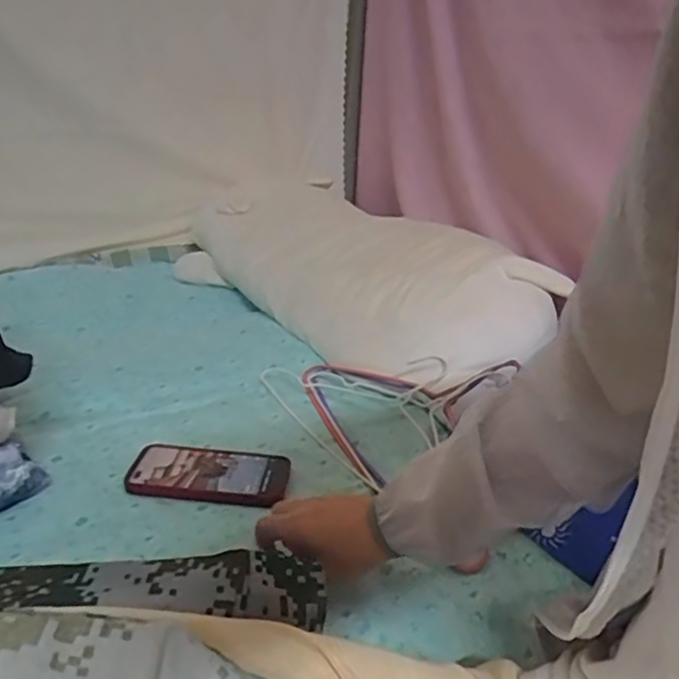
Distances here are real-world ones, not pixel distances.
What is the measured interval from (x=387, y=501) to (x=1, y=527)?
37.3 cm

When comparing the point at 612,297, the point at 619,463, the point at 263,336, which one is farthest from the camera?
the point at 263,336

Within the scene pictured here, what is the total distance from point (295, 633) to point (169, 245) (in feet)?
3.723

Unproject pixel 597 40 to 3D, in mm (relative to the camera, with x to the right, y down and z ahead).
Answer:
(362, -420, 882)

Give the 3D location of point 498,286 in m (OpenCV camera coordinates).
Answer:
(0.227, -0.076, 0.897)

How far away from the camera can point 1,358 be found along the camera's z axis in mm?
586

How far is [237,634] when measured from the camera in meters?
0.353

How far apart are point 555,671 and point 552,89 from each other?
2.763 ft

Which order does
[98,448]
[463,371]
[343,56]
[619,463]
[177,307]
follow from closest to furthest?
[619,463], [98,448], [463,371], [177,307], [343,56]

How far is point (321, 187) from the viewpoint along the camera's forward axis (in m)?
1.355

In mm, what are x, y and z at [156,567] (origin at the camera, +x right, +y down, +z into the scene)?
(-123, 154, 424)

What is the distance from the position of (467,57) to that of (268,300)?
0.538 metres

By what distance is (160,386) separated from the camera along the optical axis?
0.875m

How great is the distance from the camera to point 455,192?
1205mm

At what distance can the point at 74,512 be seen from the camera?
61.5 centimetres

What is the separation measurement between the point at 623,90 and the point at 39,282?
1.033 meters

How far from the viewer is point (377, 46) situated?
130.7 centimetres

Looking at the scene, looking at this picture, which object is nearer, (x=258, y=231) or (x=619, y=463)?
(x=619, y=463)

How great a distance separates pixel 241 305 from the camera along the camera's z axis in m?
1.174

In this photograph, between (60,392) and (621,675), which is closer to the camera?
(621,675)

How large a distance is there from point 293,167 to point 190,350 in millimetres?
554

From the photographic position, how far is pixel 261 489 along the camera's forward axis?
2.151ft

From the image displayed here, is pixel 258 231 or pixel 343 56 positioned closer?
pixel 258 231
